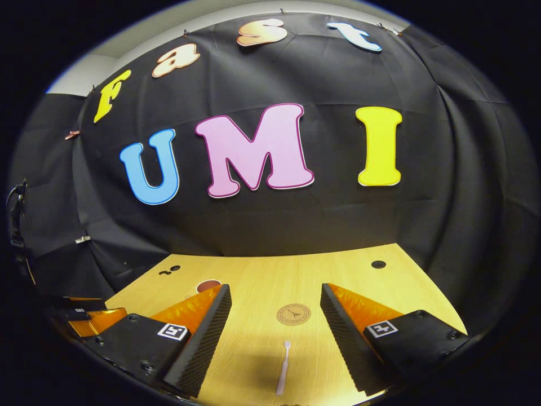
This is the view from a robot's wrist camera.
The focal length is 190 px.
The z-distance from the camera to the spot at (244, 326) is 0.361 m.
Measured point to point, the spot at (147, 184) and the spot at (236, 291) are 0.593 m apart.
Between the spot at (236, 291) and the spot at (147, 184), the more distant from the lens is the spot at (147, 184).
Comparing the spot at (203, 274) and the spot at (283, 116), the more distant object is the spot at (203, 274).
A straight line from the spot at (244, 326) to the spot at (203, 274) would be 0.358 m long.
